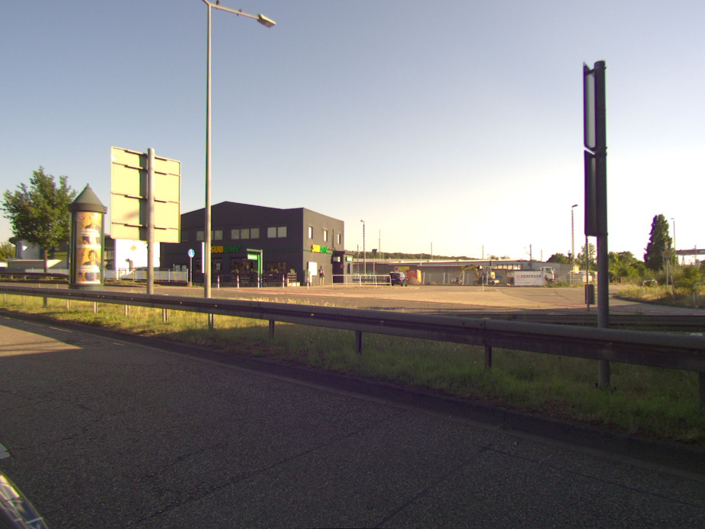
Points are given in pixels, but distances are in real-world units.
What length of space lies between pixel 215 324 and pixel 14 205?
39.2m

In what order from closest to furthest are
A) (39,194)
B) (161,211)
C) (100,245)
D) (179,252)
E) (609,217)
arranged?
(609,217) → (161,211) → (100,245) → (39,194) → (179,252)

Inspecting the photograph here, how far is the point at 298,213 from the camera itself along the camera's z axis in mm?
42258

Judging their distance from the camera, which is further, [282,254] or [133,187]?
[282,254]

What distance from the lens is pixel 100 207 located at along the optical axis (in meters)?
21.6

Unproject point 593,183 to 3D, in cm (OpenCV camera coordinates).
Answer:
(259, -85, 476)

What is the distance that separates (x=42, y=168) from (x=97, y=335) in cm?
3780

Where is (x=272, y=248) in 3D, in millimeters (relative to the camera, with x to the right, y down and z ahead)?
(-7941, -1496, 43137)

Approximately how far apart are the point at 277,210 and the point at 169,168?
26.8m

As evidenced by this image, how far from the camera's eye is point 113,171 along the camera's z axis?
1467 centimetres

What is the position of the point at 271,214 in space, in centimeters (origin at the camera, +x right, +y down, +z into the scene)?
(-802, -481, 4337)

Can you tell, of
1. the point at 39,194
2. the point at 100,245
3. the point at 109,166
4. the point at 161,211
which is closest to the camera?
the point at 109,166

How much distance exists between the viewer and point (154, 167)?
15.8 meters

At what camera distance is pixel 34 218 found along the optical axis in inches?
1490

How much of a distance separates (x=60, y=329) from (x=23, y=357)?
416 centimetres

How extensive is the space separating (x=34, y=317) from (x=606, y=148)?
1483 centimetres

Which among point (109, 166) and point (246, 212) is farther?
point (246, 212)

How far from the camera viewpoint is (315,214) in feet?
147

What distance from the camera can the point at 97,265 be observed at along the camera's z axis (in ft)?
70.7

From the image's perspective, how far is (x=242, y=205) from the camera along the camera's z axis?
44.8m

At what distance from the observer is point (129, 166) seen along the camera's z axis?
49.3ft

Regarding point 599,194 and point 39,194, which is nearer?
point 599,194

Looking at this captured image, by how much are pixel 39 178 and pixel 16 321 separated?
3263 centimetres
